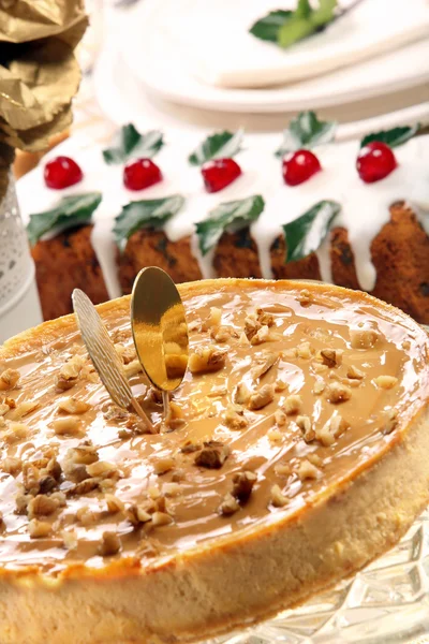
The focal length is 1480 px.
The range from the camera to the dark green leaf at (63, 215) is seventy-six centimetres.
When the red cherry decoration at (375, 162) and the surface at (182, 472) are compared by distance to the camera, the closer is the surface at (182, 472).
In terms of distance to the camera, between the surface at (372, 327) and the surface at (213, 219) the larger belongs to the surface at (213, 219).
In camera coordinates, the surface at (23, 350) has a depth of fifty-five centimetres.
